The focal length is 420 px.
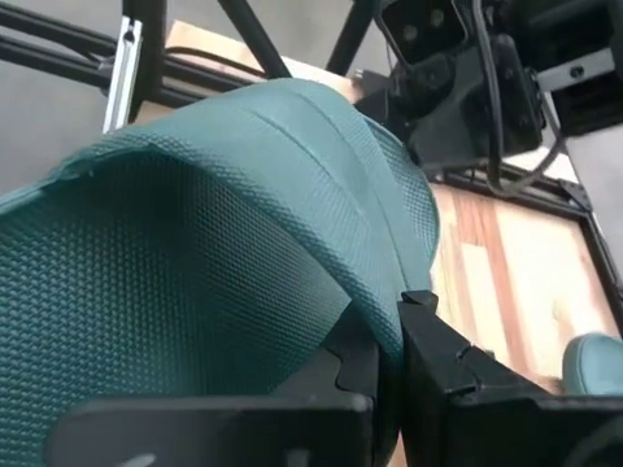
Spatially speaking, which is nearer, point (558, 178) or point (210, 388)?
point (210, 388)

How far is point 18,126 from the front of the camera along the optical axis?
4.785ft

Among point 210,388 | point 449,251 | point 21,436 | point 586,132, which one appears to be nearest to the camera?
point 21,436

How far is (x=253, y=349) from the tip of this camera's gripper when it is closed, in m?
0.051

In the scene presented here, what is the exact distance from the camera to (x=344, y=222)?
0.089 meters

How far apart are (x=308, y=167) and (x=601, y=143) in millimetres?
3426

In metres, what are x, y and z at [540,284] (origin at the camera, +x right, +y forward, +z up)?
(0.342, 0.605, -0.077)

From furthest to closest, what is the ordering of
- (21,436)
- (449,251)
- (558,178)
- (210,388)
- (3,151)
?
(3,151) → (558,178) → (449,251) → (210,388) → (21,436)

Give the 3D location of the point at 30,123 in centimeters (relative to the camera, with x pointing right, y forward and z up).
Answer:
(-93.9, 147.8, 36.8)

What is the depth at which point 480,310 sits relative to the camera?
54.3 centimetres

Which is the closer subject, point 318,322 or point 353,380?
point 353,380

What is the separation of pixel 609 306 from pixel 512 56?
60.6 cm

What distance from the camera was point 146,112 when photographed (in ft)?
1.779

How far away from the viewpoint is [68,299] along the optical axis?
0.110 m

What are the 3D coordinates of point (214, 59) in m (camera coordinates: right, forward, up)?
(-0.136, 0.611, 0.248)

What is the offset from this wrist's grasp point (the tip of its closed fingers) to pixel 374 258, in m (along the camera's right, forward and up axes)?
(-0.004, -0.015, 0.014)

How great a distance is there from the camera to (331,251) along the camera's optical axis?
79 millimetres

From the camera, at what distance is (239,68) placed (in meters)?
0.616

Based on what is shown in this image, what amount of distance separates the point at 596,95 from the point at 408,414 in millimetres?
203

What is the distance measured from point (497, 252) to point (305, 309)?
546mm

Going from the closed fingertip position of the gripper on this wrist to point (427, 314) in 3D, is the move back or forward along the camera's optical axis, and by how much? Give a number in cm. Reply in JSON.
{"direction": "back", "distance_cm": 1.9}

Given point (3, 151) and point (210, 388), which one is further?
point (3, 151)

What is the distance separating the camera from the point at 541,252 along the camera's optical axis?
64.6 centimetres

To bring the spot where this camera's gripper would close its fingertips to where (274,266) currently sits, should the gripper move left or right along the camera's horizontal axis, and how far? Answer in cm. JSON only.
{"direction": "left", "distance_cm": 3.0}

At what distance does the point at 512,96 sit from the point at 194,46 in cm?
53.3

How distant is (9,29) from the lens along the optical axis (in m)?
0.530

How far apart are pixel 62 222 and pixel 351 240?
7.2 centimetres
